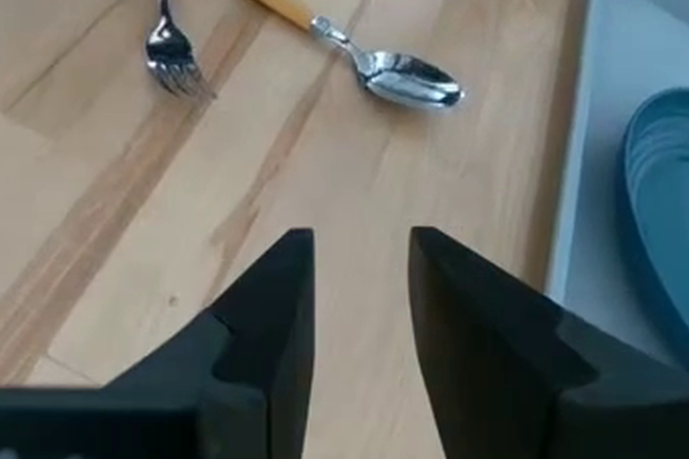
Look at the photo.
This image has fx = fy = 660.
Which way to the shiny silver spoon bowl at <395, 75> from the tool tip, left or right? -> right
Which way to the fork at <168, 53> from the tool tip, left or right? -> left
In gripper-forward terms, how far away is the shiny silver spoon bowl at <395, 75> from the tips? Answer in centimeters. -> 26.0
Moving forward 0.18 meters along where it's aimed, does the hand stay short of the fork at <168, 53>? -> yes
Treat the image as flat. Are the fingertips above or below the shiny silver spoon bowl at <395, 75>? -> below
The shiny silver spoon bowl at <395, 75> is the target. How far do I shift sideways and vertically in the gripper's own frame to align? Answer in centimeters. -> 4.5 to the right and 3.8 down
